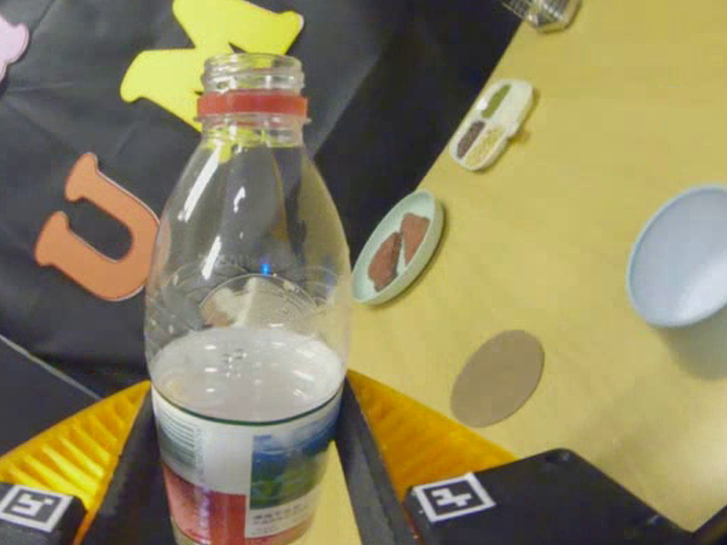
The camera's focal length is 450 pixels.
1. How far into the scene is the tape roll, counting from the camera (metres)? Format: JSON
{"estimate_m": null}
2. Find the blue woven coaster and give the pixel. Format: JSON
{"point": null}
3. Is point (433, 375) in front of the coaster, as seen from the camera? Format: JSON
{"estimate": false}
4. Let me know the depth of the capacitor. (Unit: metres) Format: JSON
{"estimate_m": null}
